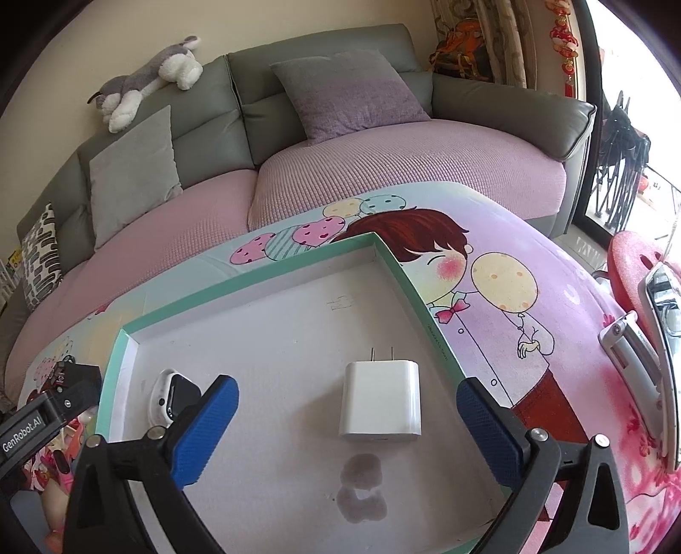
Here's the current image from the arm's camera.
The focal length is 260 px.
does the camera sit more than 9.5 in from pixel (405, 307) No
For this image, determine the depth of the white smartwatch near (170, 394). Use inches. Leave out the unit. 5.6
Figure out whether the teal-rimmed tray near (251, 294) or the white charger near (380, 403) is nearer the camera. white charger
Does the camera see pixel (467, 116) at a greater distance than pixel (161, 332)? Yes
